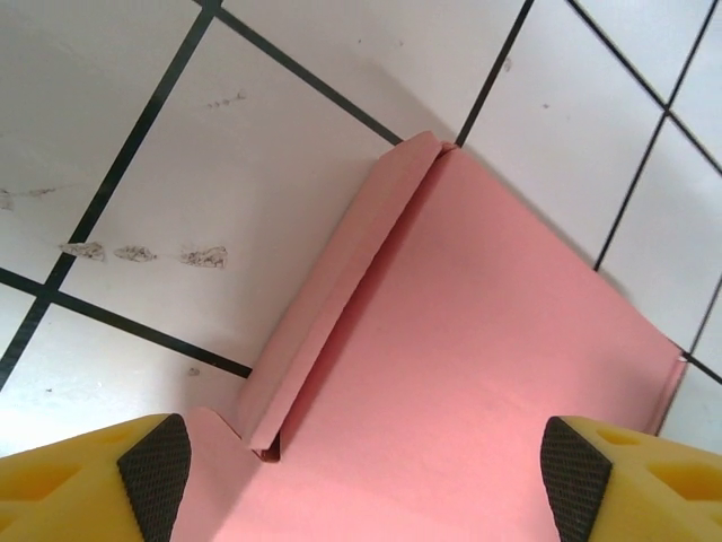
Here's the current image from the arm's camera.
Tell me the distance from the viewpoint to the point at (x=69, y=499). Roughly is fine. 6 centimeters.
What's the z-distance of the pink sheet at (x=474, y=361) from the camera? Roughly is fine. 14 centimeters.
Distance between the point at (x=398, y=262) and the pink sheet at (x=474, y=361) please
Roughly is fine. 4 centimeters.
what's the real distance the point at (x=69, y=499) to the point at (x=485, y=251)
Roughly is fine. 12 centimeters.
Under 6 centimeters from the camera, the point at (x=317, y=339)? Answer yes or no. No.
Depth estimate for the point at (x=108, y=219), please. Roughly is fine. 13 centimeters.
